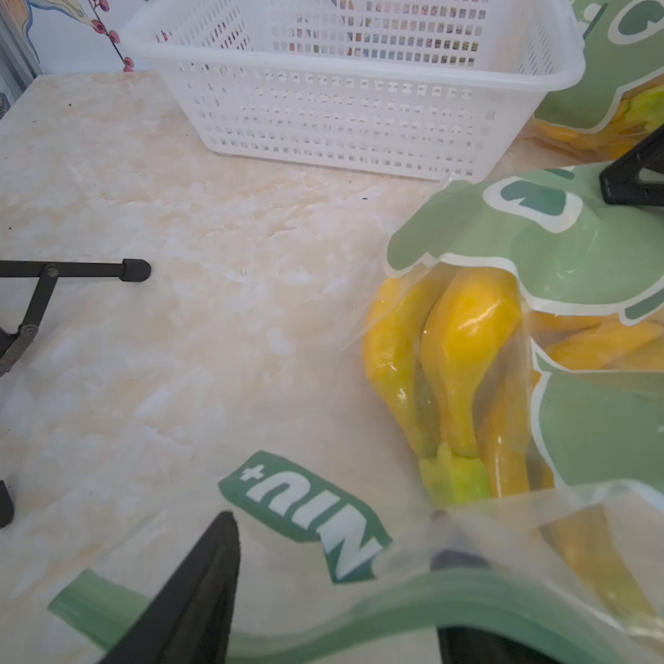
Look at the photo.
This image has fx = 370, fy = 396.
(1) Left or right: which way must the jaws travel to line up with the green zip strip near 469,598?
Solution: right
(2) Which gripper-frame move puts the fingers right at the white perforated plastic basket near 403,88 (centimeters)?
Solution: right by 4.8 centimeters; up by 10.7 centimeters; forward by 23.7 centimeters
